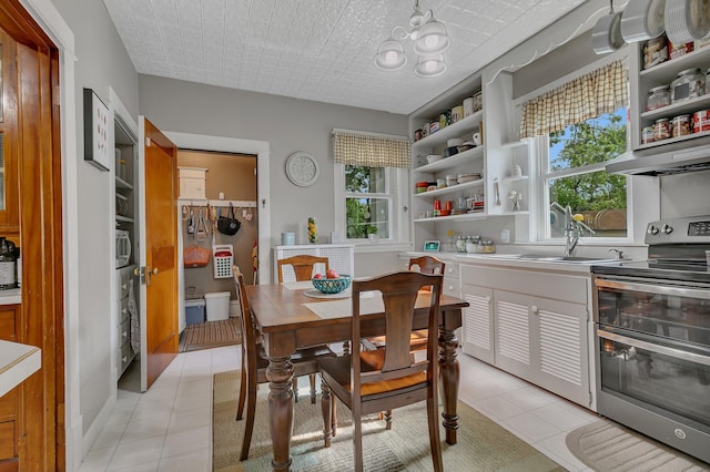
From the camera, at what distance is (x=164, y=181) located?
3.07 m

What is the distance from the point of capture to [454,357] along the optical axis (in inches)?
72.4

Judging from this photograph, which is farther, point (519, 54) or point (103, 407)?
point (519, 54)

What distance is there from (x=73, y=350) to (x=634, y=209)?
134 inches

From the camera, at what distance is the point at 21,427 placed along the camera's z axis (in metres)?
1.60

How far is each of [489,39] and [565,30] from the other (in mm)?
535

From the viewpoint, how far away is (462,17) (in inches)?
99.3

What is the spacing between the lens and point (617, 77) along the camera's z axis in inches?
98.5

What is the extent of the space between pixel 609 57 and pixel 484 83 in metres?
0.98

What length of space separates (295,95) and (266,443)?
10.8ft

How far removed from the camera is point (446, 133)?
13.0 ft

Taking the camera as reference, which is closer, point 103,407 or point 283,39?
point 103,407

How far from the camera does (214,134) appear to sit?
3.60m

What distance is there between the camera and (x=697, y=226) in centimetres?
199

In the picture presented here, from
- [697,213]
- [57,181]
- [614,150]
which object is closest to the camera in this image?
[57,181]

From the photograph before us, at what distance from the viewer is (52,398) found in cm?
161

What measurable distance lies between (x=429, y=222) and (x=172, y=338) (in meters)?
3.11

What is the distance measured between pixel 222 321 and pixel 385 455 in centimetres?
346

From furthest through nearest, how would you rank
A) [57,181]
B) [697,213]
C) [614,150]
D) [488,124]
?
[488,124], [614,150], [697,213], [57,181]

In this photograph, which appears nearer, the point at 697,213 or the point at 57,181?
the point at 57,181

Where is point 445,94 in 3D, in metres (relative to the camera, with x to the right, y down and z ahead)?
(0.97, -1.52, 3.81)

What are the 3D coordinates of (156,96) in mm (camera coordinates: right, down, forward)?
(-1887, -1327, 3387)

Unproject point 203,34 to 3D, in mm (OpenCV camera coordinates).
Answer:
(-1142, -1518, 2680)
